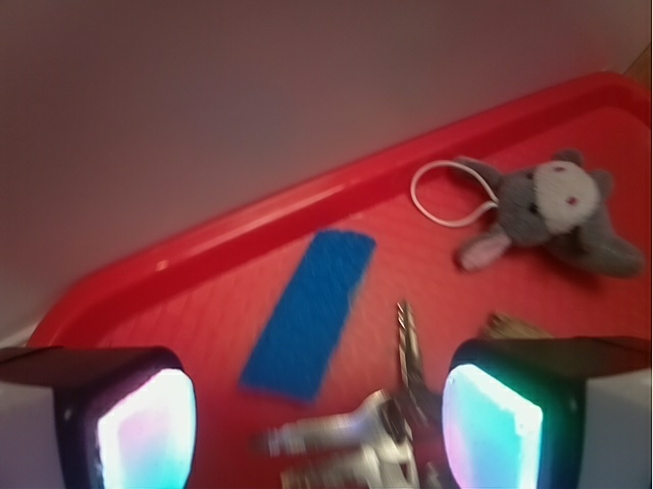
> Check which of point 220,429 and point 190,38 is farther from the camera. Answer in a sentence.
Comparing point 190,38 and point 220,429, the more distant object is point 220,429.
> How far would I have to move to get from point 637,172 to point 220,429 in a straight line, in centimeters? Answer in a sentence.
A string stretched from point 637,172 to point 220,429 would measure 27.6 centimetres.
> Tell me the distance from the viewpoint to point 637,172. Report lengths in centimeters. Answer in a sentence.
In this image, the depth of point 637,172 is roughly 19.0 centimetres.
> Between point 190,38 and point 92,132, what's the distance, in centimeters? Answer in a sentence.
In the real scene, point 190,38 and point 92,132 are separated by 4.0 centimetres, point to point.
